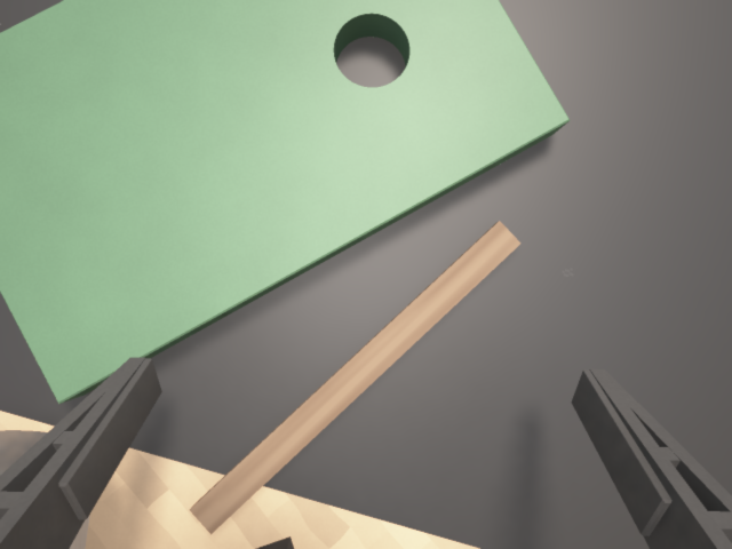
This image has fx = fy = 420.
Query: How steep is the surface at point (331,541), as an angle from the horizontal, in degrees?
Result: 0°
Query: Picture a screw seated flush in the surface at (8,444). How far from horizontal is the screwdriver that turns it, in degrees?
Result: 0°
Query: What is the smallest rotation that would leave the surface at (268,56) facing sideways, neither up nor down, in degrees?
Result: 90°
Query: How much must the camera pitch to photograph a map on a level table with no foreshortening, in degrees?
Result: 3°
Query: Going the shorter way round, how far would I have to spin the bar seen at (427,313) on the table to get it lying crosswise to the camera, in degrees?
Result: 43°
